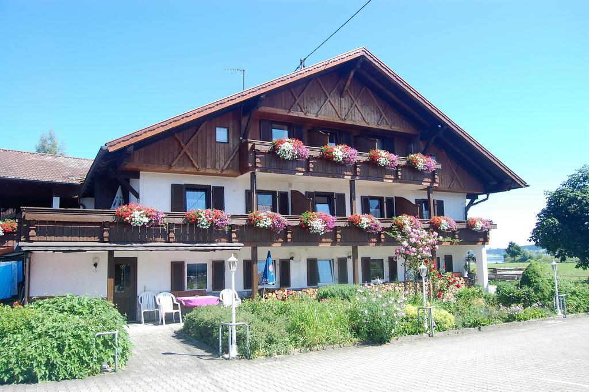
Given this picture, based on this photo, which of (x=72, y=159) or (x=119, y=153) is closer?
(x=119, y=153)

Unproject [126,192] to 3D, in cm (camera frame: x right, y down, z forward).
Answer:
(-698, -14, 2028)

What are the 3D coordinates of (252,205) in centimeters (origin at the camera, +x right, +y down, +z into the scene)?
(-172, 38, 1992)

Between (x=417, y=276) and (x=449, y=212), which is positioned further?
(x=449, y=212)

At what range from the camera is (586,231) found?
94.6ft

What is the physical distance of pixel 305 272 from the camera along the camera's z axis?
22.7 metres

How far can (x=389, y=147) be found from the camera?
83.8 feet

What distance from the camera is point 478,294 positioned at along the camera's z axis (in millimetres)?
20031

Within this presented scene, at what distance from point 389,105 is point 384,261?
8.00 meters

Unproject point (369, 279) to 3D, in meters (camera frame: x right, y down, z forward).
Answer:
(3.78, 4.20, 24.62)

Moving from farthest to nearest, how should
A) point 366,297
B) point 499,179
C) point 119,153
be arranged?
point 499,179 > point 119,153 > point 366,297

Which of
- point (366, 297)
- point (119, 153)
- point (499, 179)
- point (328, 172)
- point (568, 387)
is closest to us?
point (568, 387)

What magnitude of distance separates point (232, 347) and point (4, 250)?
10.6m

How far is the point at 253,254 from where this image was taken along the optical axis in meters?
19.4

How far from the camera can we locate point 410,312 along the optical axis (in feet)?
49.1

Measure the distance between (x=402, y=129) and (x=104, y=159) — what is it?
14.6 meters

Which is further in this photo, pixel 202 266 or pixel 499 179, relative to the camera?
pixel 499 179

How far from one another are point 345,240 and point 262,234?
421cm

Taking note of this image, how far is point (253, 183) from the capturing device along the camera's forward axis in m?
20.0

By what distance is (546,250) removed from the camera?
3088 centimetres

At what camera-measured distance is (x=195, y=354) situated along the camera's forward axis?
11695 mm

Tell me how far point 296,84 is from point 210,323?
1258cm

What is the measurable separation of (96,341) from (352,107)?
55.2ft
